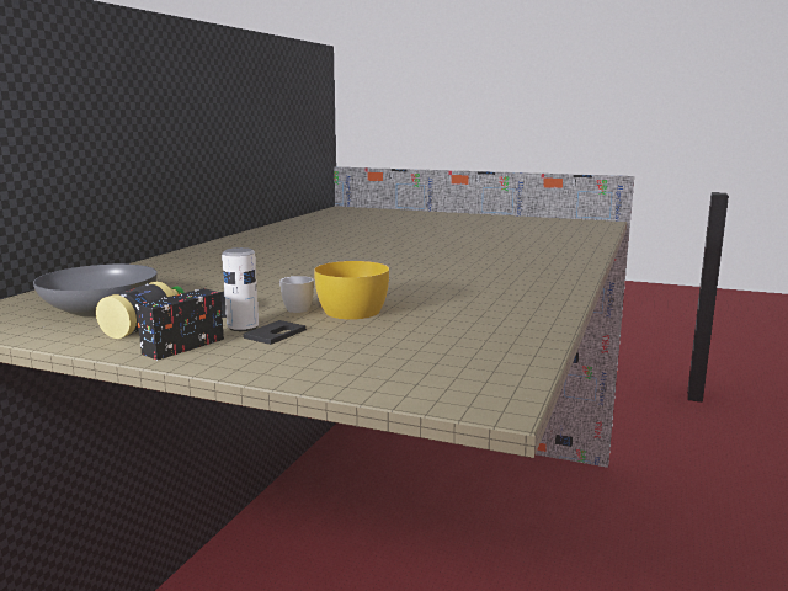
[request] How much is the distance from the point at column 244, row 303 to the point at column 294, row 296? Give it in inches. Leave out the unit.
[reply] 4.9
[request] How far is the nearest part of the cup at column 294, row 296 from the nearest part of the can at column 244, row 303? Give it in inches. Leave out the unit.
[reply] 3.1
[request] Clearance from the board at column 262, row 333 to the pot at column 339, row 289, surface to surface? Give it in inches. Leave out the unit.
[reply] 2.9
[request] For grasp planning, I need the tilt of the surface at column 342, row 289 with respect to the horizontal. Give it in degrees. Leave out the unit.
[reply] 85
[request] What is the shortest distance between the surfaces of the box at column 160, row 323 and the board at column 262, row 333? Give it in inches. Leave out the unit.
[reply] 1.2
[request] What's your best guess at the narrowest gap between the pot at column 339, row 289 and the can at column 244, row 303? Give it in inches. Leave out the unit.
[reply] 4.4
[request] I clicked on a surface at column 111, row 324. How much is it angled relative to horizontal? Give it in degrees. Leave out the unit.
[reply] 90
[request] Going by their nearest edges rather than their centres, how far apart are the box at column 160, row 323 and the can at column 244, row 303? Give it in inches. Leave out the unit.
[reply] 1.4
